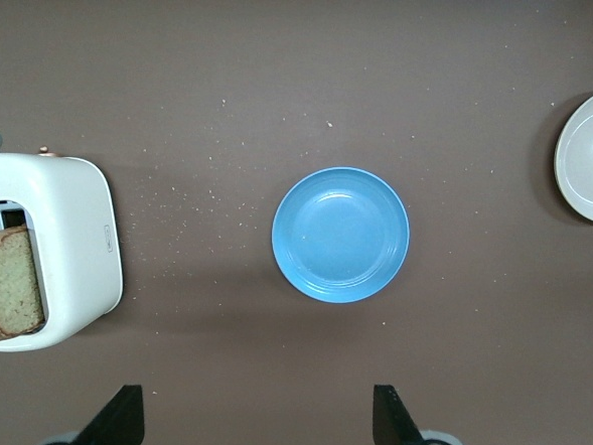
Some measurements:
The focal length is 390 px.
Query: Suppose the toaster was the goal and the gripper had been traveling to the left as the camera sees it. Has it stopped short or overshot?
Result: Stopped short.
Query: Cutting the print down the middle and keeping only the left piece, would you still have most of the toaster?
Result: Yes.
